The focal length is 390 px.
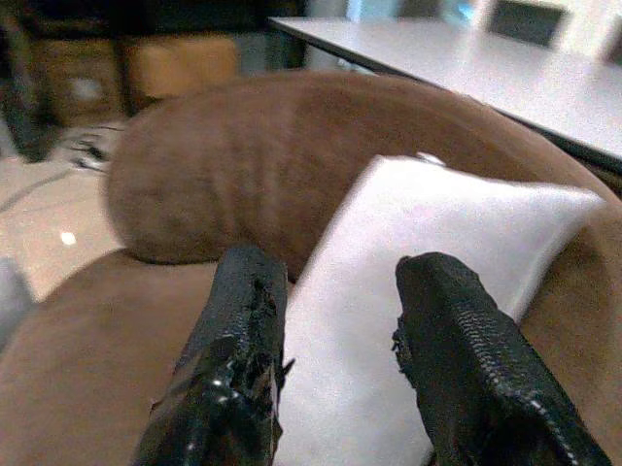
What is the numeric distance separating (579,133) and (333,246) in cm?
41.2

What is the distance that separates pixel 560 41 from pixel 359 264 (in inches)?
42.67

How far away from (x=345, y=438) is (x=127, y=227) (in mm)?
533

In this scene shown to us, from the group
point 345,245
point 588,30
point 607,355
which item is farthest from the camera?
point 588,30

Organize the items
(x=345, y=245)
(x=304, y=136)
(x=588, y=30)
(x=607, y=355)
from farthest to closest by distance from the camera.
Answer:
(x=588, y=30)
(x=304, y=136)
(x=345, y=245)
(x=607, y=355)

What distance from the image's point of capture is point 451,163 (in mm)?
560

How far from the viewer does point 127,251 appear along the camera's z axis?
0.794 meters

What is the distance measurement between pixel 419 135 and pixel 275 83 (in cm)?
28.7

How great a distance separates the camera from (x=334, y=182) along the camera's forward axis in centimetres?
65.4

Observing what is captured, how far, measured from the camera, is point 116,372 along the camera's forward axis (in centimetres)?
54.5

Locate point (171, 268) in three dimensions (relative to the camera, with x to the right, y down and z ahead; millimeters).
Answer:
(-272, 74, 759)

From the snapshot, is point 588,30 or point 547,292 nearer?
point 547,292

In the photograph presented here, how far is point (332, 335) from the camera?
425 millimetres

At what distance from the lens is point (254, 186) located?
0.717 meters

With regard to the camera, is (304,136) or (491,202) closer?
(491,202)

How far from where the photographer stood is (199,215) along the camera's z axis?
2.386 ft

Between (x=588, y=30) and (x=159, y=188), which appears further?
(x=588, y=30)

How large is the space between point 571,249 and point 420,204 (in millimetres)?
173

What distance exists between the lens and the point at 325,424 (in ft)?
1.317

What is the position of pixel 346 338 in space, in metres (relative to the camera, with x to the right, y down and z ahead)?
(0.036, 0.114, 0.415)

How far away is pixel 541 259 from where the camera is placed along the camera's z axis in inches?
15.12

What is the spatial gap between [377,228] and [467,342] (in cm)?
38.7

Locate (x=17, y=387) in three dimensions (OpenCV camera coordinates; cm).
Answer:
(-39.8, 21.2, 53.2)
